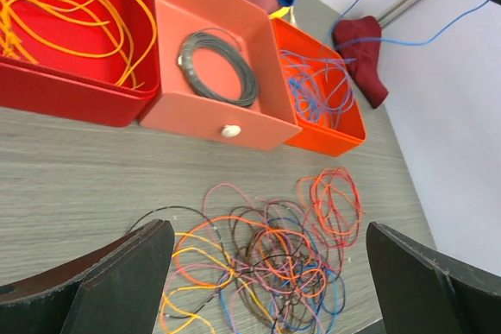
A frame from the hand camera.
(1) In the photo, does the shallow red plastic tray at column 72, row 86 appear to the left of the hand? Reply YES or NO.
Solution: YES
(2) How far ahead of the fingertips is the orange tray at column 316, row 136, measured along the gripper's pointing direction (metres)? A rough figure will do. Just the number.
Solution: 0.29
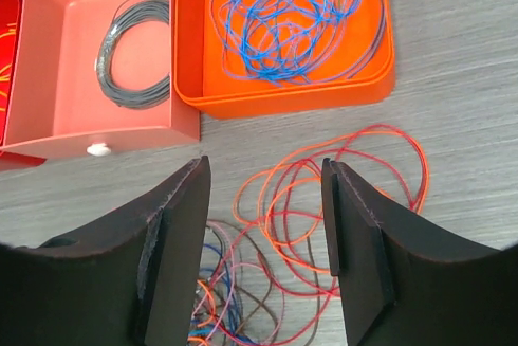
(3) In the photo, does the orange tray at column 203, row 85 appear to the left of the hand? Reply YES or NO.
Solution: YES
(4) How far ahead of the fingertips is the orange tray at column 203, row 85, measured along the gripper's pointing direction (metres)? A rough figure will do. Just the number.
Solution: 0.21
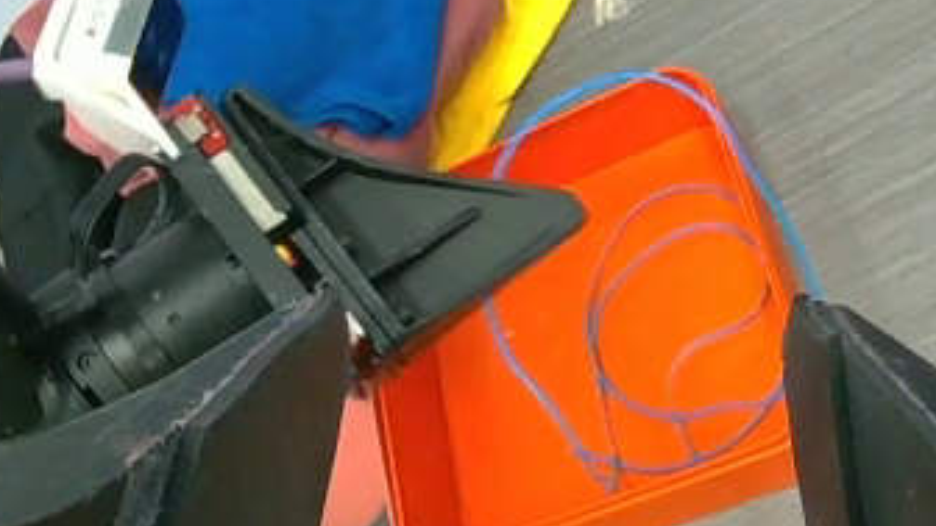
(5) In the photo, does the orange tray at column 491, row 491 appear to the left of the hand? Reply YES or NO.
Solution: YES
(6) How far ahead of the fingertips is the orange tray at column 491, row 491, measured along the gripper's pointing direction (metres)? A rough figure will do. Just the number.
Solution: 0.14
